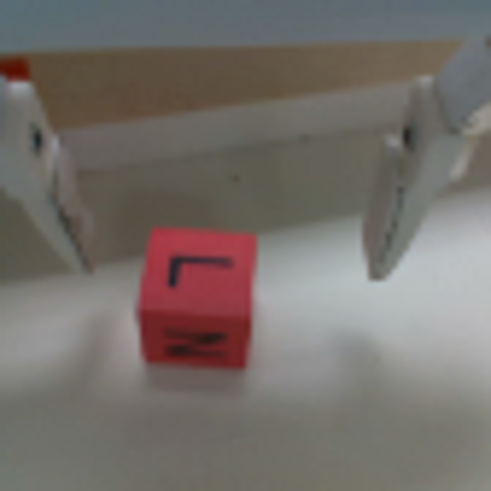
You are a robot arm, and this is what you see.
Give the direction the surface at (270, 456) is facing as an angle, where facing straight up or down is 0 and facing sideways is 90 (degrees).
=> ~0°
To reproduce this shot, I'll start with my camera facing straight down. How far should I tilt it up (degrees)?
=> ~39°
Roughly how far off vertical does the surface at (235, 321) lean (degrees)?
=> ~2°
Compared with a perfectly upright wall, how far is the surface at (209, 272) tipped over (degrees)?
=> ~88°
